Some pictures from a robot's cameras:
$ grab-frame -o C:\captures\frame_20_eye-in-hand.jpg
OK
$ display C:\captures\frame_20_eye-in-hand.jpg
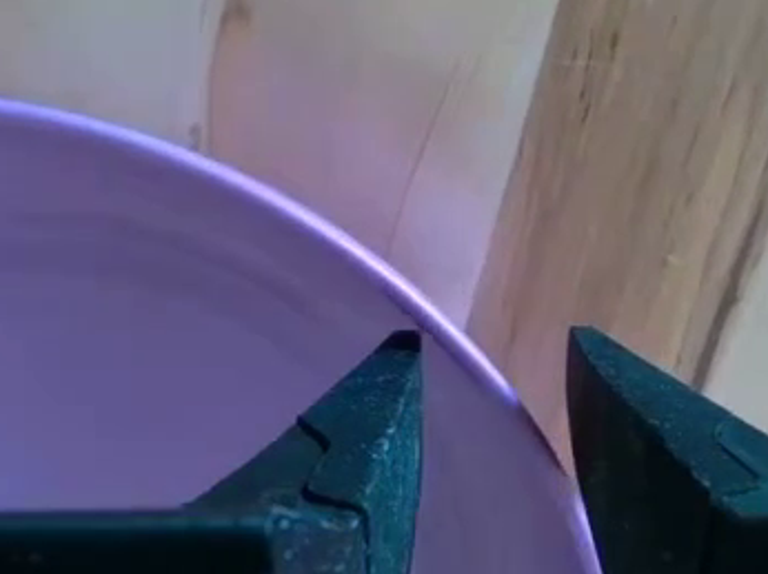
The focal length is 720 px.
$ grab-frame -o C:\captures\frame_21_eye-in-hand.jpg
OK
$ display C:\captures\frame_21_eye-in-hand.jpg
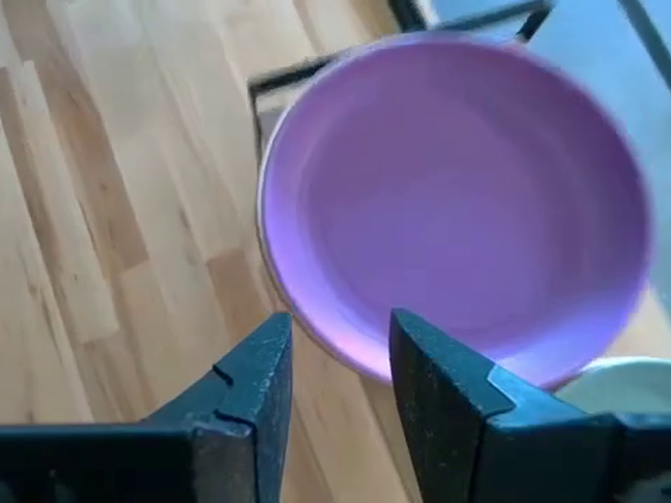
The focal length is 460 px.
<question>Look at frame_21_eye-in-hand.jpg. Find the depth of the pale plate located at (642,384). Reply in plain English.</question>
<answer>Along the camera's viewing axis, the pale plate located at (642,384) is 24.9cm out.</answer>
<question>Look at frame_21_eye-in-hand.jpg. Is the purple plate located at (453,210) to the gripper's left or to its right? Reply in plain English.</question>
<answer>Aligning the TCP with the purple plate located at (453,210) requires a shift to the right.</answer>
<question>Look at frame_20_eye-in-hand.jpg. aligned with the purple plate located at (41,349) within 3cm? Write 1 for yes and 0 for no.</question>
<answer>0</answer>
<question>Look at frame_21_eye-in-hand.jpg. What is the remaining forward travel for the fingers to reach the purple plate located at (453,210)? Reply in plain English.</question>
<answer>Moving straight along its axis, the tool tip reaches the level of the purple plate located at (453,210) after 14.5cm.</answer>
